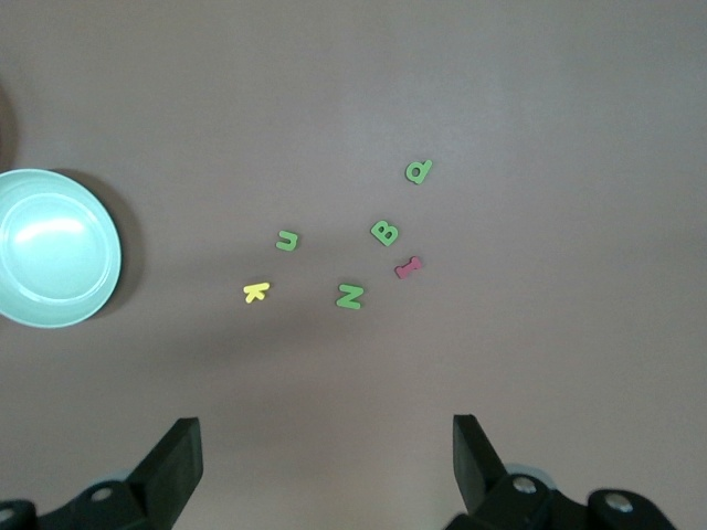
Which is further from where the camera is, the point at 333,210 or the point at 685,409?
the point at 685,409

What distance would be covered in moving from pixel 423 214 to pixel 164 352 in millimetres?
394

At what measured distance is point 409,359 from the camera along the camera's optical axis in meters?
0.582

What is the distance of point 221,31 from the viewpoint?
50.6 centimetres

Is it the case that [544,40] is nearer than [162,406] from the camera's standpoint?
Yes

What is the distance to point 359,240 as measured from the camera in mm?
552

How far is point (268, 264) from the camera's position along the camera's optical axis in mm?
557

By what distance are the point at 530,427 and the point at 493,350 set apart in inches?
5.16

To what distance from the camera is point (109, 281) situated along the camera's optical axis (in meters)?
0.541

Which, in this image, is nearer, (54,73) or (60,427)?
(54,73)

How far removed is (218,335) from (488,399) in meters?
0.382

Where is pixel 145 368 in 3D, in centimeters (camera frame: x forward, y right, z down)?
(58.1, -28.8, 13.9)

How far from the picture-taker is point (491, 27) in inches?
19.98

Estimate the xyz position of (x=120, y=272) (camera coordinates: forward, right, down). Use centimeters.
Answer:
(55.6, -30.8, 0.7)

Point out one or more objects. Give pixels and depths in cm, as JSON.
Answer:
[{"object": "green letters", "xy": [384, 232], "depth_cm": 54.4}]

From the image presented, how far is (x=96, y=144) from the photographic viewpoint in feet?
1.730

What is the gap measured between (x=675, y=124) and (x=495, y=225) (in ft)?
0.832

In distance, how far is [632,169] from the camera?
0.538m
